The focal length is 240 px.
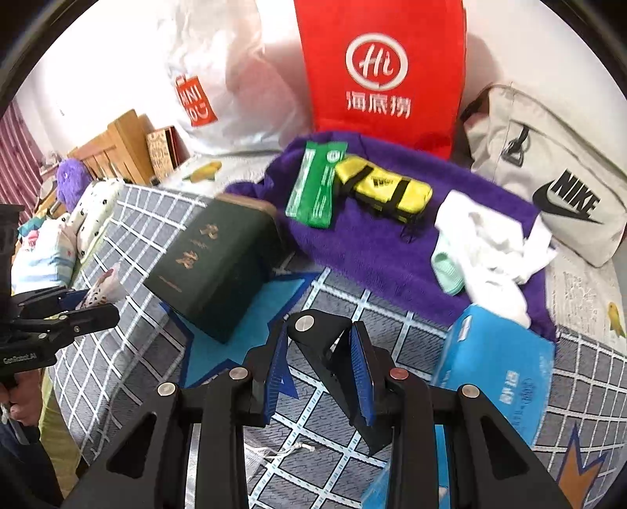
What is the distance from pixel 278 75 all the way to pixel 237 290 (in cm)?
34.8

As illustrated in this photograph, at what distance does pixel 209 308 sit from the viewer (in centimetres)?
16.4

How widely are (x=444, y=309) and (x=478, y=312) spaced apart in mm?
36

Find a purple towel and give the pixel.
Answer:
[372, 251]

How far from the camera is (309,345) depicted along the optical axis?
117 mm

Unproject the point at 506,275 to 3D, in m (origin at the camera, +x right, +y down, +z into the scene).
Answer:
(0.160, 0.008, 0.161)

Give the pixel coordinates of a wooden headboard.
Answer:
(117, 145)

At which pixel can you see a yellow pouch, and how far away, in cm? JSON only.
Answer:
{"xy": [384, 187], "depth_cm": 24.5}

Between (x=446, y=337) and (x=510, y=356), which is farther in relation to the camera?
(x=446, y=337)

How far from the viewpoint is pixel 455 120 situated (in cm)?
24.1

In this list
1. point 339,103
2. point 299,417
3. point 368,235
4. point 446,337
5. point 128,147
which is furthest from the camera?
point 128,147

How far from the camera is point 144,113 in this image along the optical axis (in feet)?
1.862

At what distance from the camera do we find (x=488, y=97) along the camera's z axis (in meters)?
0.214

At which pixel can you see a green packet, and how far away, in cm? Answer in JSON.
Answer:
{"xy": [317, 187], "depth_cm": 26.8}

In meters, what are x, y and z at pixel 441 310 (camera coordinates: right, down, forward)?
(0.097, 0.035, 0.172)

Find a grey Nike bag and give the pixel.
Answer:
(556, 183)

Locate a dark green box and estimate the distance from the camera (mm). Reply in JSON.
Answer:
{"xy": [219, 266], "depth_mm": 171}

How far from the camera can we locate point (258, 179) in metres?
0.339

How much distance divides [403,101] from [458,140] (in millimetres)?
123

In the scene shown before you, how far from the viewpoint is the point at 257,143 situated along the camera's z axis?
354 millimetres

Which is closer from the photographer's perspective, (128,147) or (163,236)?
(163,236)

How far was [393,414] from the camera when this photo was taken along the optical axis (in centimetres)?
6.5

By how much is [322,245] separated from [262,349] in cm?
12.7
